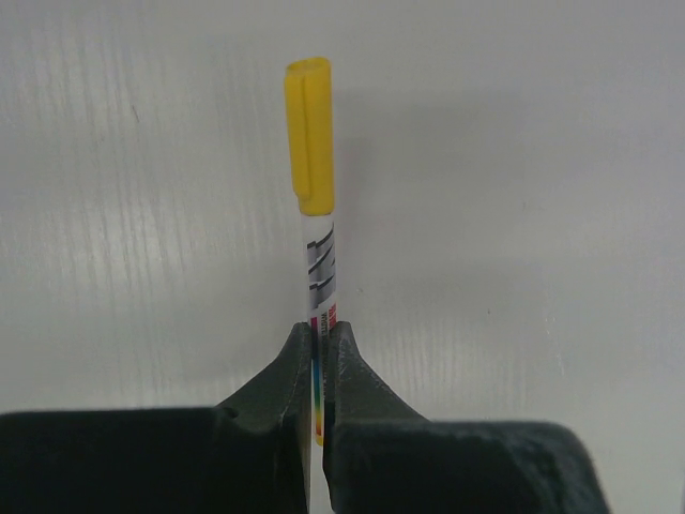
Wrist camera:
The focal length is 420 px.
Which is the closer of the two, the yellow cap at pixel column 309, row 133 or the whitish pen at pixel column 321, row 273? yellow cap
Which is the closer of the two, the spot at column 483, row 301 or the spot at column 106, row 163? spot at column 106, row 163
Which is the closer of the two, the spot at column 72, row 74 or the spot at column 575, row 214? spot at column 72, row 74
